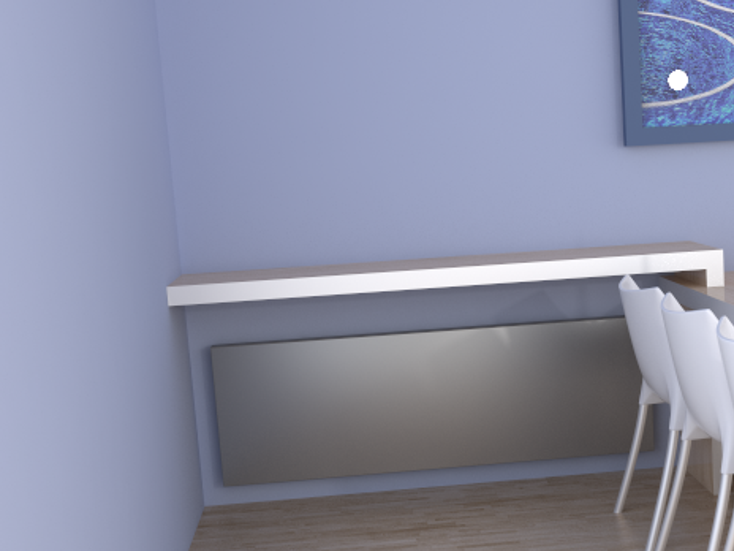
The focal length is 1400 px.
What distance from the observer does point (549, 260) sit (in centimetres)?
463

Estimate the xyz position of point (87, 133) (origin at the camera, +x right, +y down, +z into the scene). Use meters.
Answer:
(-0.64, -0.32, 3.38)

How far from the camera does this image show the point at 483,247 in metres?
5.05

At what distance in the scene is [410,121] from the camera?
501 cm

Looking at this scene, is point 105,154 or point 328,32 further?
point 328,32

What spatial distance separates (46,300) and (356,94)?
2.41m

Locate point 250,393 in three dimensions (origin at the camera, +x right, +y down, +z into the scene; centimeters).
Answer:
(-41, 42, 500)

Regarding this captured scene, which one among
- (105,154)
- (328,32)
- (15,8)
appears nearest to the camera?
(15,8)

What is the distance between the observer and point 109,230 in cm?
357

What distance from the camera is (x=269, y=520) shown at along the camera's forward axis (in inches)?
191

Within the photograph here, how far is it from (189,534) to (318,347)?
818 mm

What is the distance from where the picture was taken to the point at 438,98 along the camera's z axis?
501 centimetres

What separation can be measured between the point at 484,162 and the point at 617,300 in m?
0.70

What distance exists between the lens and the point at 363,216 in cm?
503

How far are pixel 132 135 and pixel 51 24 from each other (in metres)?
1.05

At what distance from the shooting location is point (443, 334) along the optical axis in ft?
16.4

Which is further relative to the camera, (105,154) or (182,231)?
(182,231)

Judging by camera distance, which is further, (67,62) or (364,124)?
(364,124)

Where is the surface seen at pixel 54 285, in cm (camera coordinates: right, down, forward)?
(-61, 2, 284)

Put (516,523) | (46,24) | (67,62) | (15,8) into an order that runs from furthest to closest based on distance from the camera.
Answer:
(516,523) > (67,62) > (46,24) > (15,8)

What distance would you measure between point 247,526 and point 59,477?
2.13 m

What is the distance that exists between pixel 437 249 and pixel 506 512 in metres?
0.99

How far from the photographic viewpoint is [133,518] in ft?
11.6
